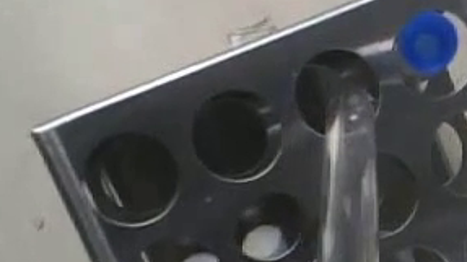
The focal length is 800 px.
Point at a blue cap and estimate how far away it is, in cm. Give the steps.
Location: (427, 43)
Endpoints: (408, 64), (450, 22)
Size in pixels = √((450 - 408)² + (64 - 22)²) = 59 px
True size ≈ 1.2 cm
Distance = focal length · true size / size in pixels = 800 · 1.2 / 59 = 16.3 cm
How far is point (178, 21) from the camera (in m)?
0.263
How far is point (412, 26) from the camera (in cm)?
16.0
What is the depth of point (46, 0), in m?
0.255
